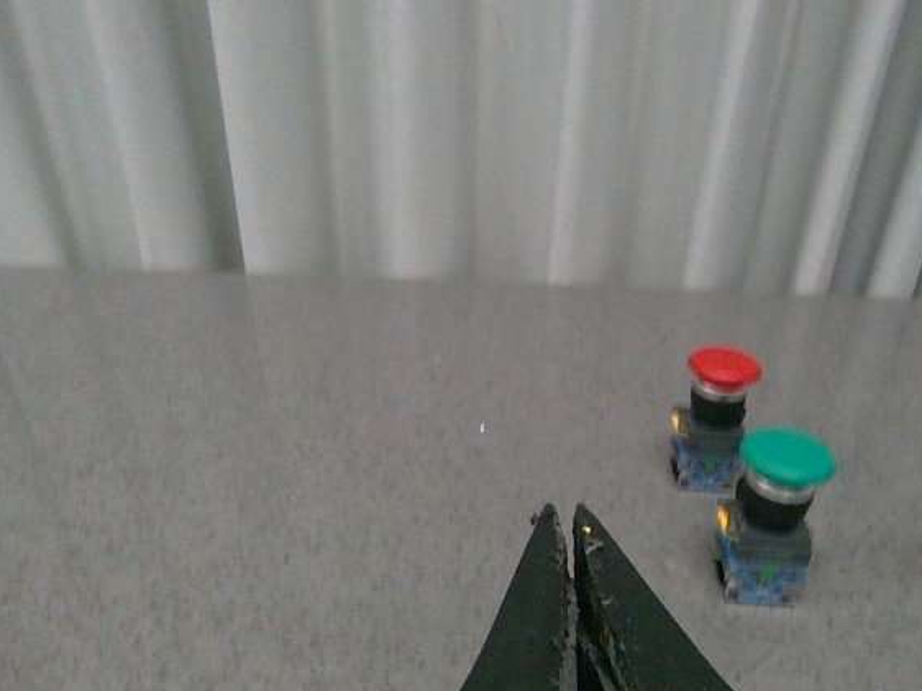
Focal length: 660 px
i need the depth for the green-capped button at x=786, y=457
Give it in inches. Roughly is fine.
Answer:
11
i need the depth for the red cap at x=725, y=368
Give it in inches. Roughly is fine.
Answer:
14
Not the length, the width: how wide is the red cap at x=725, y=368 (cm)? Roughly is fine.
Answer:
4
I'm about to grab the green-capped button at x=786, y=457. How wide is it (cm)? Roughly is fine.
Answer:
4
